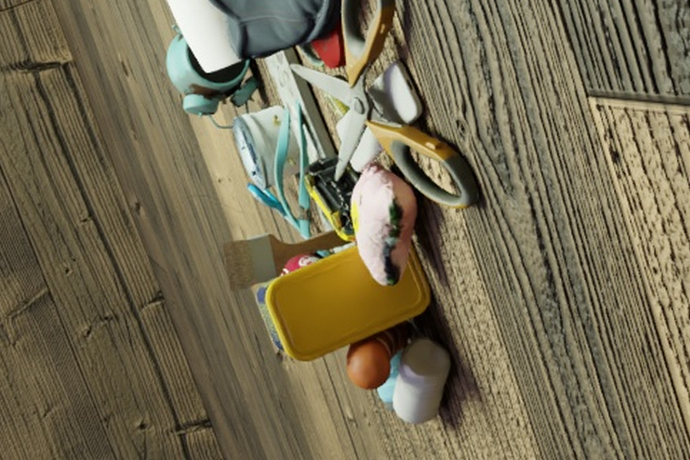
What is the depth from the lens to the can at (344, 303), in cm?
116.4
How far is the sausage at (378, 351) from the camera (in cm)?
117.6
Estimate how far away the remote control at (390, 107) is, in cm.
103.7
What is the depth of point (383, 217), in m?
1.059
